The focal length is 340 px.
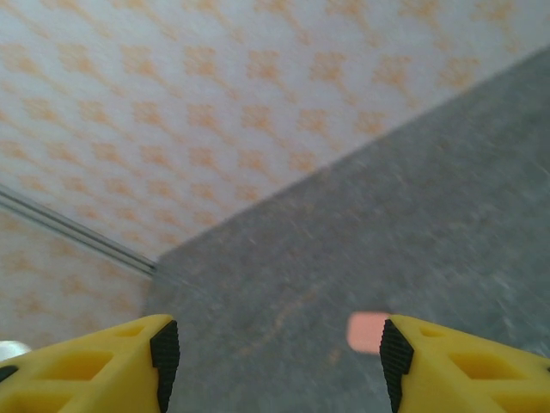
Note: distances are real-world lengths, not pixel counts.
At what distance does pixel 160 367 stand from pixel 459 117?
0.525 metres

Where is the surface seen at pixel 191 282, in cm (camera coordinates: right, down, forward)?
(-19.2, 17.3, 73.6)

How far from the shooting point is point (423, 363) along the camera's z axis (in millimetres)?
68

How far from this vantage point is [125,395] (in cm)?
6.4

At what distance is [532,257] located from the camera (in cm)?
33.1

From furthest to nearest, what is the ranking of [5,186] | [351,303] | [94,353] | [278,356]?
[5,186] > [278,356] > [351,303] > [94,353]

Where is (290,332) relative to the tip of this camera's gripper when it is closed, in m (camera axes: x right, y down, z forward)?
(0.017, 0.150, 0.388)

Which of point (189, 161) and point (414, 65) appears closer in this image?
point (414, 65)

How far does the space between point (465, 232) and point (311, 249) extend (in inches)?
9.03

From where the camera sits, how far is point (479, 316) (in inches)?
13.15

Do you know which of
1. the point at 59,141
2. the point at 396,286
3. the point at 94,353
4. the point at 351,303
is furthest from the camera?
the point at 59,141

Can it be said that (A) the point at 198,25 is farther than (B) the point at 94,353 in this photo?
Yes

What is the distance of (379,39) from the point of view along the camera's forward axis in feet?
1.504

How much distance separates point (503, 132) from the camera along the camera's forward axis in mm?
425

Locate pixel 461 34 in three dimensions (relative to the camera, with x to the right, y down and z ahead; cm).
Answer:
(24.7, -22.7, 44.9)

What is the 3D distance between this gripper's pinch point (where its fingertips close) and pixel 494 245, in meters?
0.354

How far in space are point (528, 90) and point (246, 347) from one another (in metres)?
0.536

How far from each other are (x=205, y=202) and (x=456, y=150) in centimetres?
49.9

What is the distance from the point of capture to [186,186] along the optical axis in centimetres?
70.6

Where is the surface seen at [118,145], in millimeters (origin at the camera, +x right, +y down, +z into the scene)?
(-304, -110, 633)

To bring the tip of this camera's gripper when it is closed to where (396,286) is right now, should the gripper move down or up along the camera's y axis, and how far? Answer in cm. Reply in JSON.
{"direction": "down", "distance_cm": 6.6}

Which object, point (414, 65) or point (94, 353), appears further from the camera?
point (414, 65)

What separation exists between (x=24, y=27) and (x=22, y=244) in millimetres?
485

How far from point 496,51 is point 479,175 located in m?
0.189

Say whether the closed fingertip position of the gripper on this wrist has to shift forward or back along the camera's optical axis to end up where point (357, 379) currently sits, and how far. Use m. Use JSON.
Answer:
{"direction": "forward", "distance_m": 0.289}

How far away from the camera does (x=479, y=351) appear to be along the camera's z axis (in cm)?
6.9

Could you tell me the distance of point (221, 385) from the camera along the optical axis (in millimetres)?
517
